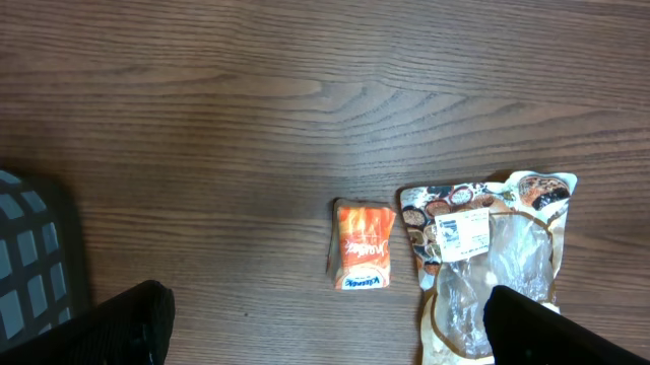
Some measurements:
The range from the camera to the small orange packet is 278 millimetres.
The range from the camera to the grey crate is 226 millimetres.
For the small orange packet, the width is 53 millimetres.
